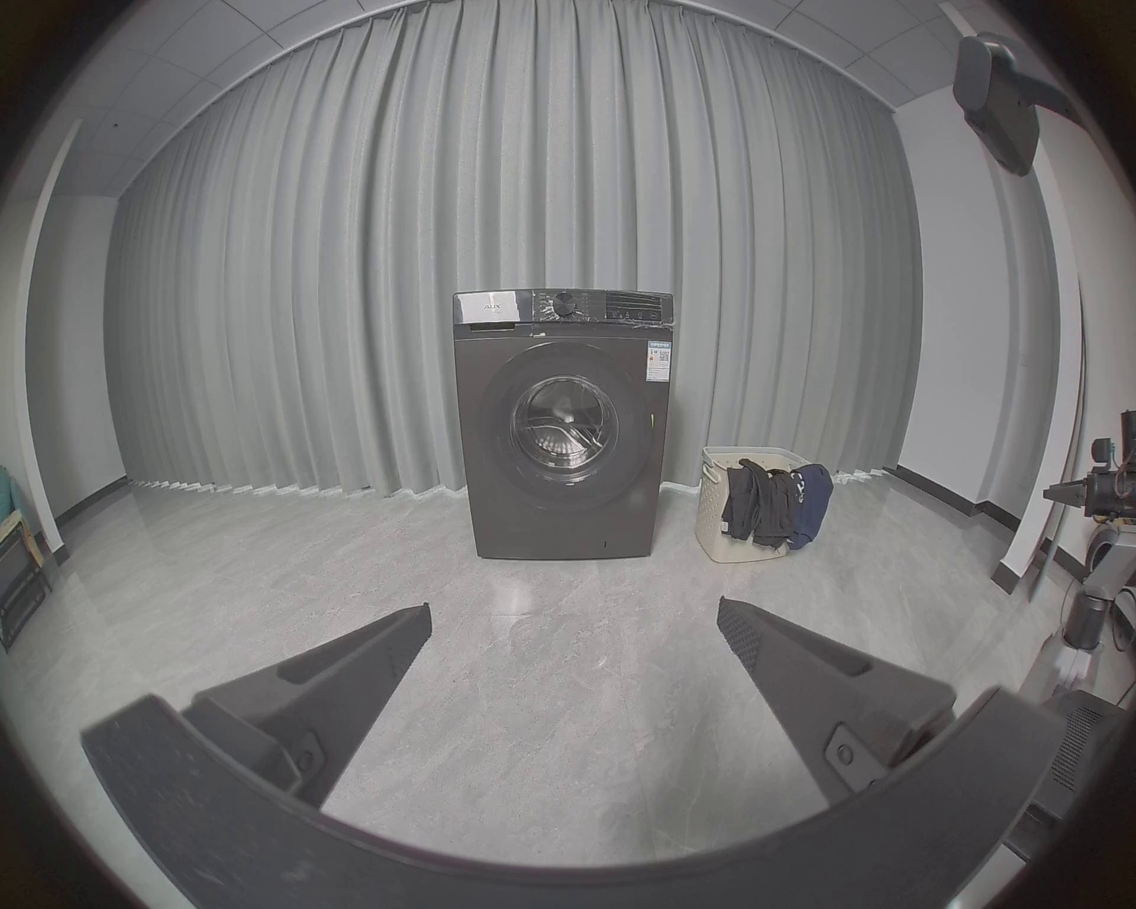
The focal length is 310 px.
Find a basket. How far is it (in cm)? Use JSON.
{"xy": [719, 544], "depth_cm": 93.6}
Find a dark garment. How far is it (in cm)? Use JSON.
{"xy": [814, 484], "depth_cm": 80.6}
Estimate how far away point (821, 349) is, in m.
1.34
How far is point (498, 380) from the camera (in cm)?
77.0
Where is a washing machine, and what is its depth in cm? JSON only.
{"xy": [562, 370], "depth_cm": 77.3}
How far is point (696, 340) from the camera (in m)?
1.30
